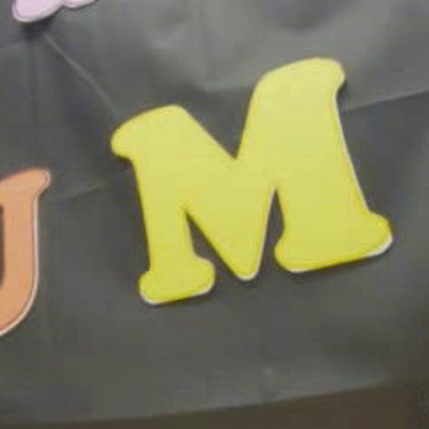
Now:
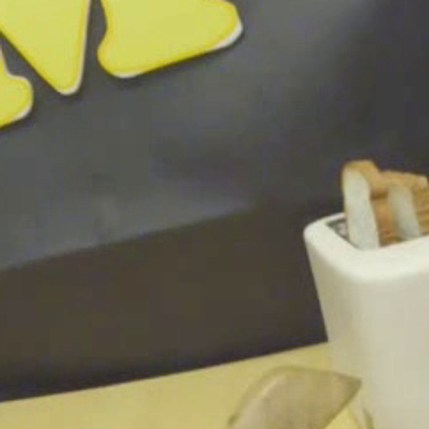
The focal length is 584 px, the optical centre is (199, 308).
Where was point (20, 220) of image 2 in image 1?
[193, 375]
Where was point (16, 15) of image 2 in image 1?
[206, 205]
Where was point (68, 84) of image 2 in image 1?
[247, 271]
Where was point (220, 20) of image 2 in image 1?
[376, 232]
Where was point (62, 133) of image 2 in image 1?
[237, 309]
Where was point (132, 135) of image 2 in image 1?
[296, 318]
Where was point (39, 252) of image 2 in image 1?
[207, 403]
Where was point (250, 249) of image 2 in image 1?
[385, 414]
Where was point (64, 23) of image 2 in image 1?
[248, 219]
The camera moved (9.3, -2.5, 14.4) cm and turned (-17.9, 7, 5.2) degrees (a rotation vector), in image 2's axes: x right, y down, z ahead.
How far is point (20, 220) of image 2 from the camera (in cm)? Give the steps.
In image 1: (193, 375)
Lens distortion: too large to triangulate
Depth ≈ 61.3 cm
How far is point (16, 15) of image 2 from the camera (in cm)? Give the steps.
In image 1: (206, 205)
Lens distortion: too large to triangulate
Depth ≈ 53.2 cm
